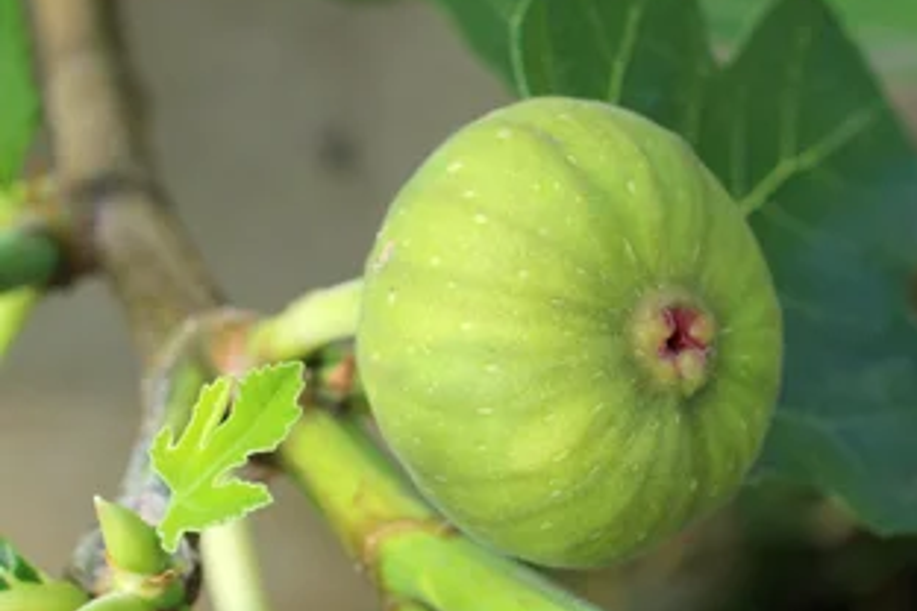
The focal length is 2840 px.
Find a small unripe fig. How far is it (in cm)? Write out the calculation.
Pixel: (571, 330)
Opposite edges: (524, 101), (612, 559)
Span in the image = √((612 - 524)² + (559 - 101)²) = 466 px
Real span ≈ 3.9 cm
Distance from the camera = focal length · real span / span in the image = 2840 · 3.9 / 466 = 23.8 cm
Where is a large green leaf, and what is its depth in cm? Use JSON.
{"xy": [800, 212], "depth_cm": 31.9}
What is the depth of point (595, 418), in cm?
23.9
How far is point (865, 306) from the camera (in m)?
0.32
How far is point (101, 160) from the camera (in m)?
0.34
